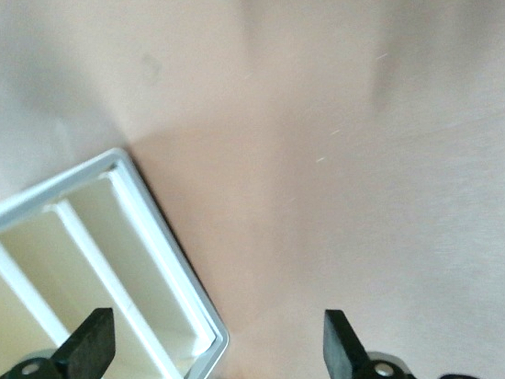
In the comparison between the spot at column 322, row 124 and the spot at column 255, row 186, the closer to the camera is the spot at column 322, row 124.
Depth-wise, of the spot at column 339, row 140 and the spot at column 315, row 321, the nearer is the spot at column 339, row 140.
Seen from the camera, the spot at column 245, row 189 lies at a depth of 13.0in.
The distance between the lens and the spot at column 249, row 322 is 16.6in.
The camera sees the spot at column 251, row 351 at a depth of 17.8in.
